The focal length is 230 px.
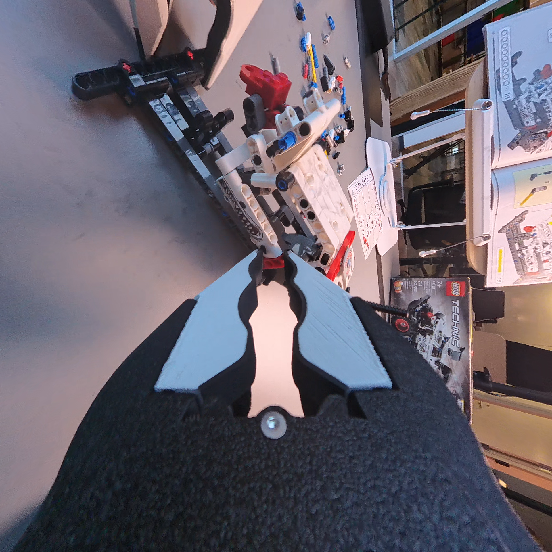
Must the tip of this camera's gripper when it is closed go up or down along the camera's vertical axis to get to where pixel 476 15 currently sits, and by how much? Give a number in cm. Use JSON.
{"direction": "up", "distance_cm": 288.4}

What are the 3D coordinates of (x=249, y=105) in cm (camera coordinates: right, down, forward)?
(-1.3, -8.7, 11.8)

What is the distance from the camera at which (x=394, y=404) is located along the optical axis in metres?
0.060

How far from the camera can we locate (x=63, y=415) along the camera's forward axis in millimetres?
113

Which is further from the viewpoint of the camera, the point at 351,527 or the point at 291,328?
the point at 291,328

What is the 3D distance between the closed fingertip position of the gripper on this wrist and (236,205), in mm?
40

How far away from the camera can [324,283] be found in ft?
0.342

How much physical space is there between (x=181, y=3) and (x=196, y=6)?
13mm

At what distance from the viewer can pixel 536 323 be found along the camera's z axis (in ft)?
10.065

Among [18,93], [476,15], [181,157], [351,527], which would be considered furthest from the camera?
[476,15]

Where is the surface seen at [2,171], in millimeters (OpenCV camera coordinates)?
(-117, -45, 99)

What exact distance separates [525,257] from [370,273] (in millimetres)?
232

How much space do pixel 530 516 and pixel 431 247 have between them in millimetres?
3255

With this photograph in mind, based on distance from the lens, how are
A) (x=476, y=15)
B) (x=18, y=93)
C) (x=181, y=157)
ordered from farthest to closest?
(x=476, y=15) → (x=181, y=157) → (x=18, y=93)

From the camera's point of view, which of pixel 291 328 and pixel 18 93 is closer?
pixel 18 93

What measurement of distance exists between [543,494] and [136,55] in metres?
5.746

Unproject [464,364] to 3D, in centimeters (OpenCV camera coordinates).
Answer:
(34.6, 16.2, 42.6)

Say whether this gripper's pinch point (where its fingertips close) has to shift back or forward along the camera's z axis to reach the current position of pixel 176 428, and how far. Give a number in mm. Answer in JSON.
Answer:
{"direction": "back", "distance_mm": 102}

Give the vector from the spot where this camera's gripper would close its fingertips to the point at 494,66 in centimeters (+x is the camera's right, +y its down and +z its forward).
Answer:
(30.8, -28.0, 17.4)

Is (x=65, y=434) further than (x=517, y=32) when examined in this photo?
No

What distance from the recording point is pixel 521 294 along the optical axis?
10.204 feet

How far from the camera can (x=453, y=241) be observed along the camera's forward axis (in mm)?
1926

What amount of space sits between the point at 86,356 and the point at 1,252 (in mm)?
59

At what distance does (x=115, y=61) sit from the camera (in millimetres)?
131

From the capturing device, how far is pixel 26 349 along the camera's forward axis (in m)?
0.104

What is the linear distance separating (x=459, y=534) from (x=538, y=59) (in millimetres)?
542

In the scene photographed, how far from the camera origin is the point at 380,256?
0.483 metres
